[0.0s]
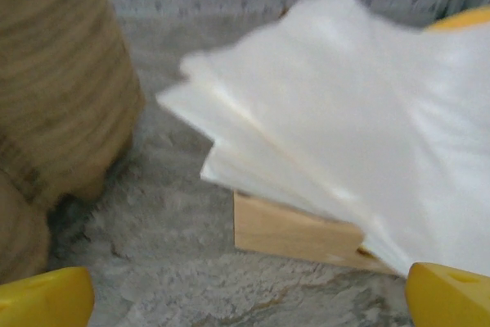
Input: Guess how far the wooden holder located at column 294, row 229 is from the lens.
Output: 155 mm
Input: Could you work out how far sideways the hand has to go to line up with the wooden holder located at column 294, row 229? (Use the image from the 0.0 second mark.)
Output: right: 23 mm
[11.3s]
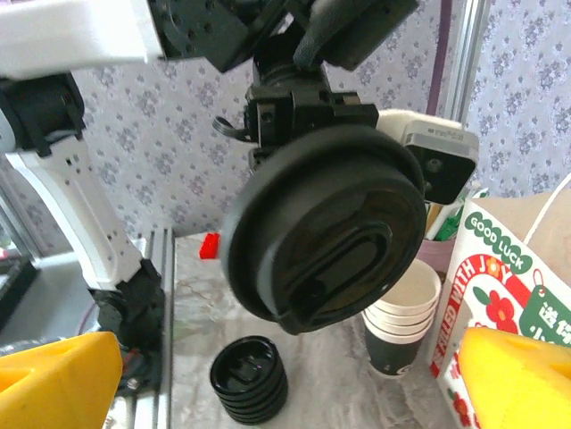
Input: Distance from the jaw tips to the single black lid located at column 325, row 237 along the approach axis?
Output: 36 mm
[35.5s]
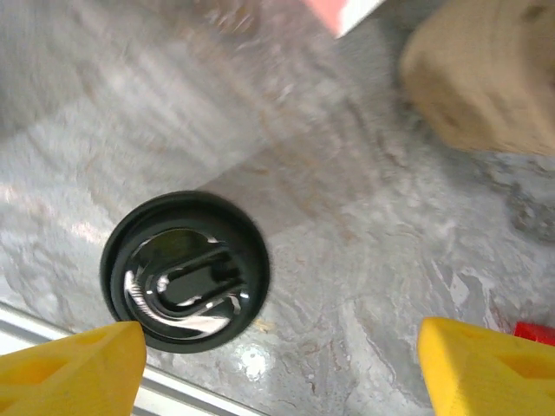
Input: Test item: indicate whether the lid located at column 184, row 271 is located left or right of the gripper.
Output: left
